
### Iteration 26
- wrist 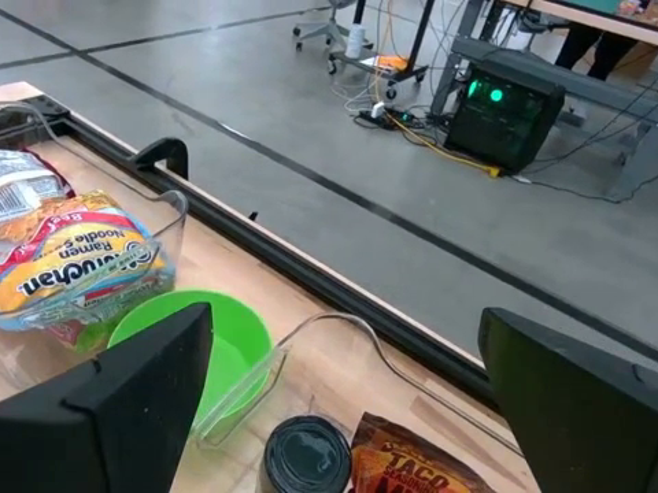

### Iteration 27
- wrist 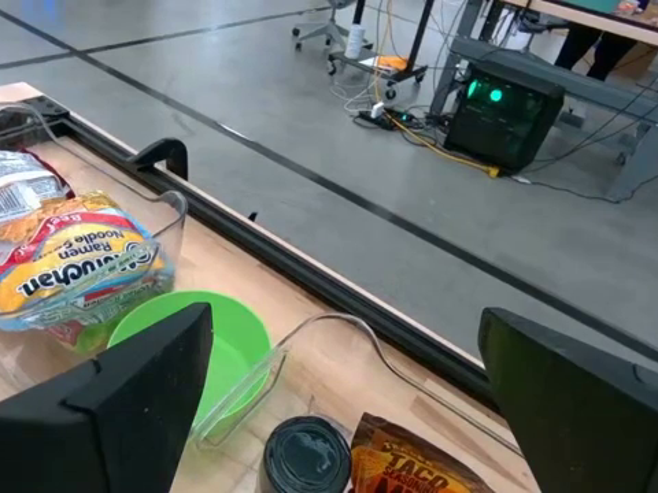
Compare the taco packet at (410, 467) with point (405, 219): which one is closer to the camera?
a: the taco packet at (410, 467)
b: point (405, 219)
a
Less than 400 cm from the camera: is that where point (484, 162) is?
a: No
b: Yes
b
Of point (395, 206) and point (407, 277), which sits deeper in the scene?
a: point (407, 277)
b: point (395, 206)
b
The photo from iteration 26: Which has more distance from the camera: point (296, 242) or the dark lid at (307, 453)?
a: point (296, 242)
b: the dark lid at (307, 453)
a
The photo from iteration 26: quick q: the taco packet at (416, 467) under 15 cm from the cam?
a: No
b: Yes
a
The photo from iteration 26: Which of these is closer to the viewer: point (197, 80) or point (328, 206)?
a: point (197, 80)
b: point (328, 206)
b
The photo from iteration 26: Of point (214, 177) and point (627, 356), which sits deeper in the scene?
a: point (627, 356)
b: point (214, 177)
b
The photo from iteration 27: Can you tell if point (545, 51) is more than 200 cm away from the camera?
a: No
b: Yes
b
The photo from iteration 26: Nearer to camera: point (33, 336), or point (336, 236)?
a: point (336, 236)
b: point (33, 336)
b
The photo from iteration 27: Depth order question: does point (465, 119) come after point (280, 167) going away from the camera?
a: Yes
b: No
a
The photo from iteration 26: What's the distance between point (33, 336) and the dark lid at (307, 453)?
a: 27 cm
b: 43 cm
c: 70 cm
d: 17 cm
a
